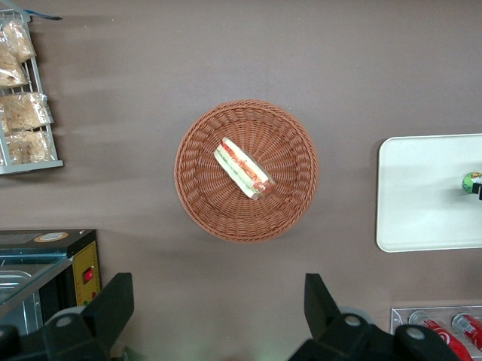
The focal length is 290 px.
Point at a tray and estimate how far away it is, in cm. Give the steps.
Location: (421, 195)
Edge pixels: (428, 136), (428, 250)
Size in pixels = 250 − 136 = 114 px
Physical size ≈ 25.4 cm
Distance = focal length × physical size / size in pixels = 290 × 25.4 / 114 = 64.6 cm
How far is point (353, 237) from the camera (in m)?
0.651
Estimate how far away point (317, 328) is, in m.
0.121
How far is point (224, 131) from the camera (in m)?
0.591
